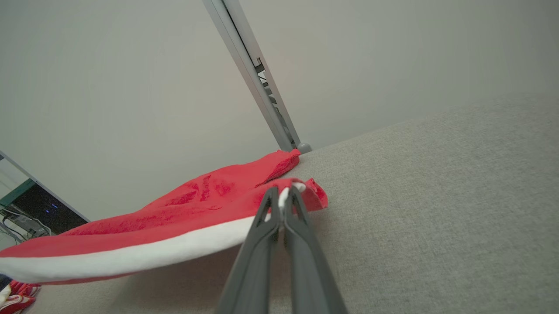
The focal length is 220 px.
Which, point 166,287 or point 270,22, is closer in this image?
point 166,287

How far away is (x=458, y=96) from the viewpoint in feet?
1.691

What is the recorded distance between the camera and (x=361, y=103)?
55.7 centimetres

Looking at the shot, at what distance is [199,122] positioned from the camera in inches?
24.62

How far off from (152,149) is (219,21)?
44.2 cm

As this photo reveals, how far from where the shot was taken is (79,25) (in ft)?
1.624

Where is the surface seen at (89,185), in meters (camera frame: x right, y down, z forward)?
(-0.708, 0.110, 0.782)

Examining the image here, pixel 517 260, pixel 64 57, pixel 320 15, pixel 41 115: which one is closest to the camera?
pixel 517 260

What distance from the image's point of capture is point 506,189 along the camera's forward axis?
17.2 cm

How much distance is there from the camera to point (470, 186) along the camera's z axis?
188 mm

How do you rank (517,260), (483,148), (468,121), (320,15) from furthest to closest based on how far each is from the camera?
(320,15)
(468,121)
(483,148)
(517,260)

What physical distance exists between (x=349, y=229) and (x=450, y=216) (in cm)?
8.3

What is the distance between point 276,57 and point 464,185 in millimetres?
455

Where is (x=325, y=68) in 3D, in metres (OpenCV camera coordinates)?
(0.113, -0.211, 0.518)

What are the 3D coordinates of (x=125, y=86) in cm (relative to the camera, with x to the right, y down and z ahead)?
(-41.8, -19.0, 57.5)

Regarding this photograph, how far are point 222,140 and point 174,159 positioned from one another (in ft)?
0.614

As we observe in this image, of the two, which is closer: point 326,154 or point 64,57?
point 326,154

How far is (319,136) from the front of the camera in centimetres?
62.9

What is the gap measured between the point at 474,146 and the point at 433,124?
70 millimetres

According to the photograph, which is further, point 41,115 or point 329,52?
point 41,115

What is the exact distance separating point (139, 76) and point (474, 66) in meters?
0.823

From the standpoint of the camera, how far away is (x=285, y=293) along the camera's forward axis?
176 millimetres

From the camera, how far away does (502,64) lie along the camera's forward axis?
0.463 m
